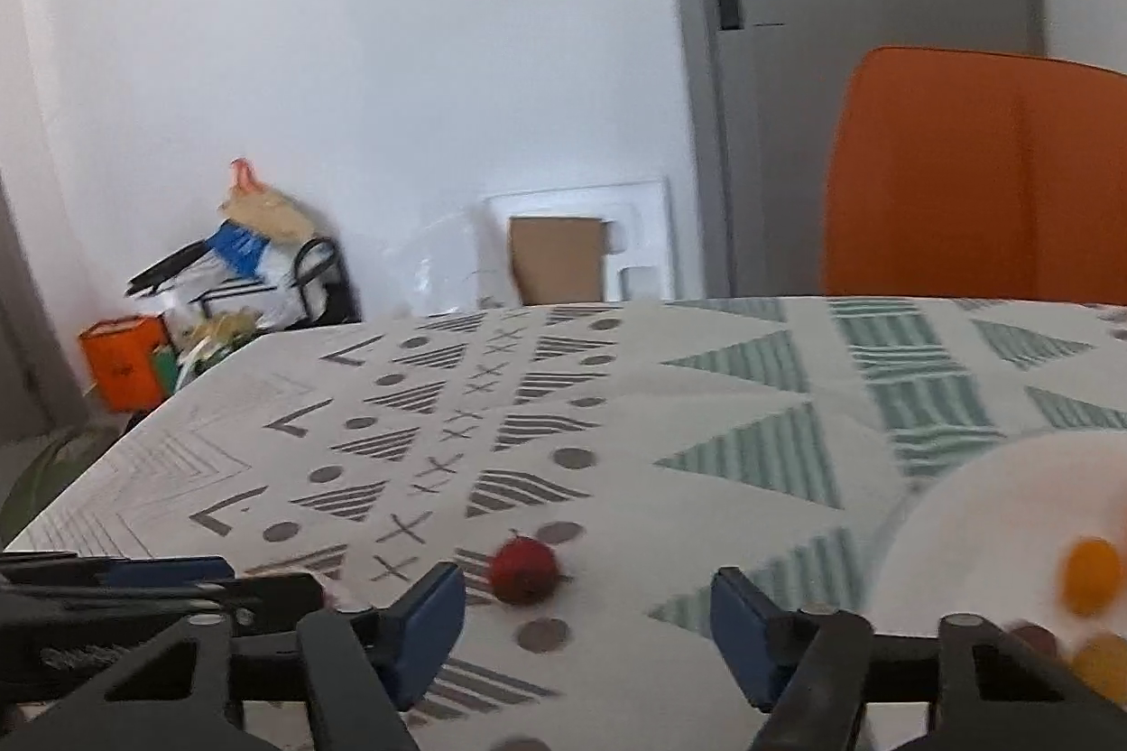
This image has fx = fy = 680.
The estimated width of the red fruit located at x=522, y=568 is 2.4 cm.
